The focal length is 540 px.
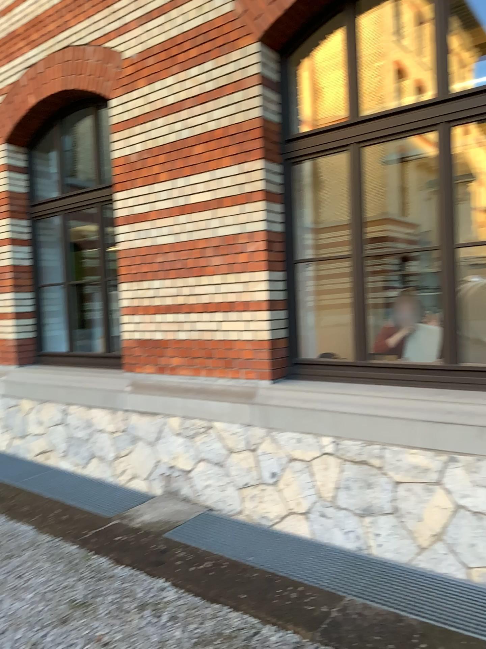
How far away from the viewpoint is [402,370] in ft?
11.6

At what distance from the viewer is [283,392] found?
3.65m

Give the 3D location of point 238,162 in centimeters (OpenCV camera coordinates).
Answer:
(-3, -111, 386)

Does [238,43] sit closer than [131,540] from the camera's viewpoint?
No

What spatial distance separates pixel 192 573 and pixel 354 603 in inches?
36.2

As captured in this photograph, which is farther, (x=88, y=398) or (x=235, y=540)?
(x=88, y=398)

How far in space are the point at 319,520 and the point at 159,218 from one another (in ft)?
8.43

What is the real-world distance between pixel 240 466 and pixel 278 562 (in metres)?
0.83

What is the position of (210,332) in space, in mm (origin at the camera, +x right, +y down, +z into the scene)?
(-243, 112, 4098)

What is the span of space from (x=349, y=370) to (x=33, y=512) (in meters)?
2.50

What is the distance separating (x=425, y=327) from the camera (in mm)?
3836

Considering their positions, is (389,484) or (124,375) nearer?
(389,484)

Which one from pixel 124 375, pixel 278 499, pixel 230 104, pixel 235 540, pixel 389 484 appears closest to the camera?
pixel 389 484

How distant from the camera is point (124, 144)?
15.0 ft

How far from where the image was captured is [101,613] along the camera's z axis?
273 cm

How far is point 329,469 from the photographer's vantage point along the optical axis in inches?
134

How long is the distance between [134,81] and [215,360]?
2445mm

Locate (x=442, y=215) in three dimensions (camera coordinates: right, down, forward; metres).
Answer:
(1.23, -0.62, 3.28)

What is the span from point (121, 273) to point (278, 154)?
1734 mm

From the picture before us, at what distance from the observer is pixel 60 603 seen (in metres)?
2.82

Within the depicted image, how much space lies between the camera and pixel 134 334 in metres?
4.63

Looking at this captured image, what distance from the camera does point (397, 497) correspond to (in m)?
3.15

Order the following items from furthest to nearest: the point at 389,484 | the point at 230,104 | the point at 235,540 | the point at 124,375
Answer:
the point at 124,375, the point at 230,104, the point at 235,540, the point at 389,484
